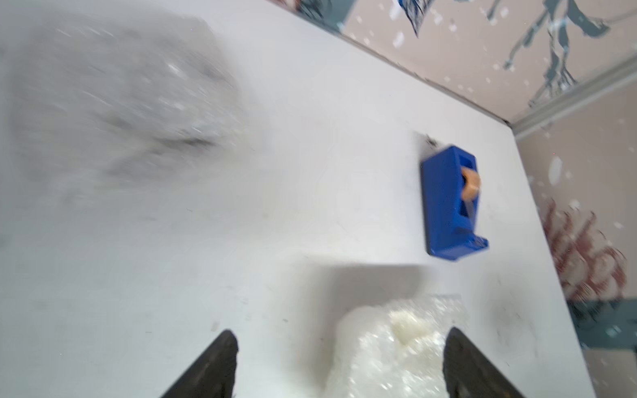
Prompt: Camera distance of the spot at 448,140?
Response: 522 mm

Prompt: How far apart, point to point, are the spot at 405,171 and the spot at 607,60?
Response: 551 mm

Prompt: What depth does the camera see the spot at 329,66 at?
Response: 427 mm

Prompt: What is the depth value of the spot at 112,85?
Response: 273 mm

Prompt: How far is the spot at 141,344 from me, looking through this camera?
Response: 225 mm

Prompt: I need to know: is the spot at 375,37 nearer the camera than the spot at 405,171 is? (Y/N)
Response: N

